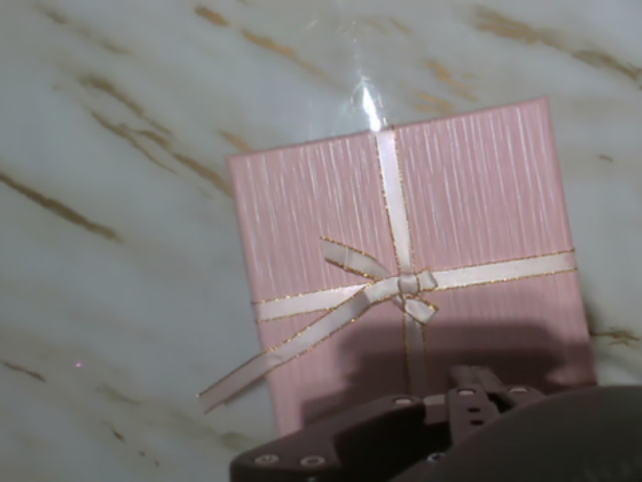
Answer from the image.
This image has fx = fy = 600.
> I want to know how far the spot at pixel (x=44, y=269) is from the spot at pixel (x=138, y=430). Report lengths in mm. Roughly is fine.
approximately 107 mm
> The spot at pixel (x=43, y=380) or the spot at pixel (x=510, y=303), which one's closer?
the spot at pixel (x=510, y=303)
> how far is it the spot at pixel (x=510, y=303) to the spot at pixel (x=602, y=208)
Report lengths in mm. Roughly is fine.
approximately 113 mm
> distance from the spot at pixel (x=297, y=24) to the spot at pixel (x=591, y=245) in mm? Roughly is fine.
approximately 213 mm
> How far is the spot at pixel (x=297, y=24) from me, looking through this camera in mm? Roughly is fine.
approximately 350 mm
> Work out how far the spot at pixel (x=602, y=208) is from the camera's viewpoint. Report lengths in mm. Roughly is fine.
approximately 341 mm
